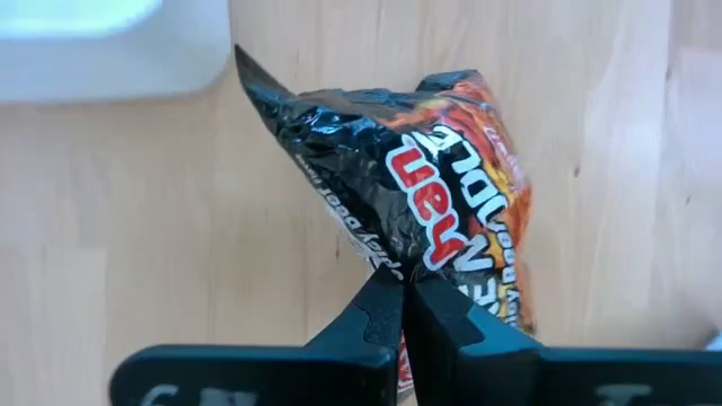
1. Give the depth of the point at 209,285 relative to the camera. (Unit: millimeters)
It's about 173 mm away.
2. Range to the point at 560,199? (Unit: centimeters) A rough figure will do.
Depth: 20 cm.
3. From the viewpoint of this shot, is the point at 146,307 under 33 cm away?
yes
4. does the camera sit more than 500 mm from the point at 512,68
no
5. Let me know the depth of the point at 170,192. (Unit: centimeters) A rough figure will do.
I'd estimate 17 cm.
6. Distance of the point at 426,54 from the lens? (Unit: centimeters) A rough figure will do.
It's 19 cm away.
